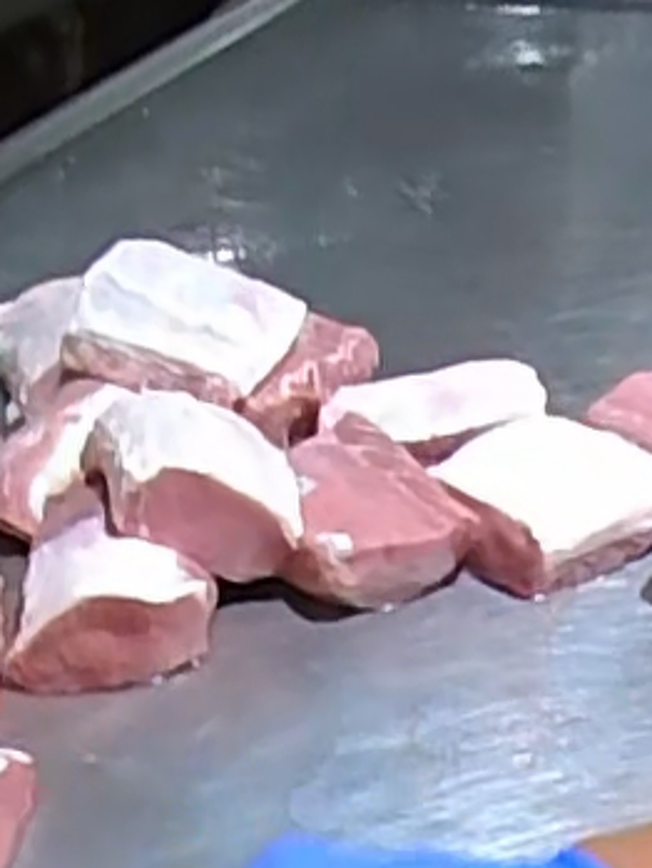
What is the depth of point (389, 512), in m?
0.925
